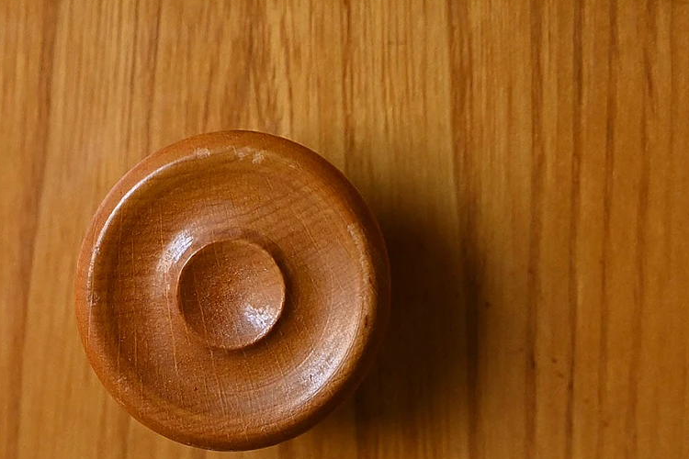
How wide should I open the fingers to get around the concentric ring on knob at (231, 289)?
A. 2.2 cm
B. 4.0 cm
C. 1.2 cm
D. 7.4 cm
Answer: B
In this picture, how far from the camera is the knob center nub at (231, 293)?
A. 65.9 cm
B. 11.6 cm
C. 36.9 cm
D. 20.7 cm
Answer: D
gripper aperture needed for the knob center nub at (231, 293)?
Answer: 1.4 cm.
